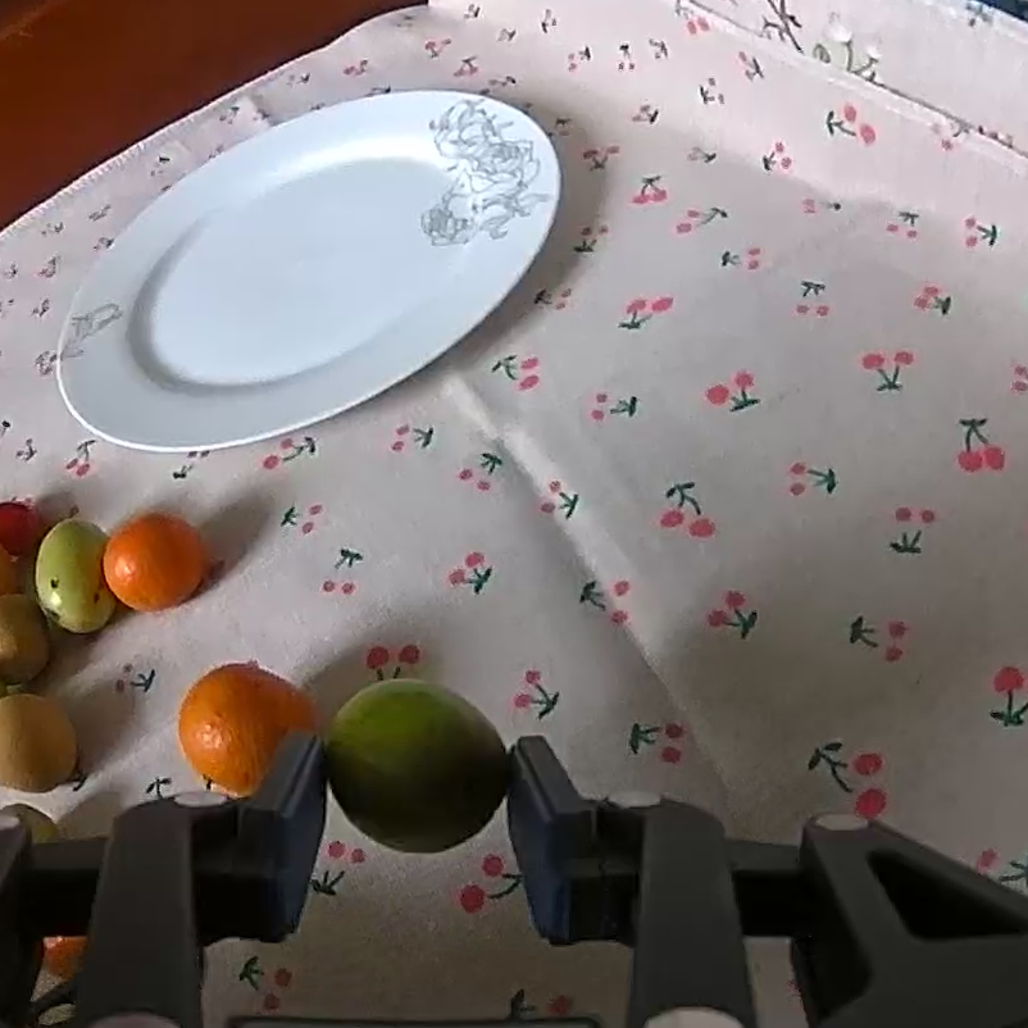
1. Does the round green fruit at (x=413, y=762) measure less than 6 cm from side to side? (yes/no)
yes
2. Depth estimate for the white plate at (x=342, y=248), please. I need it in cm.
Its depth is about 34.7 cm.
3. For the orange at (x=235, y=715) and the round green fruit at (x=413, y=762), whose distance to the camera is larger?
the orange
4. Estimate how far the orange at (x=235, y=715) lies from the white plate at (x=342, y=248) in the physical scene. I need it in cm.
Best guess: 20.6 cm.
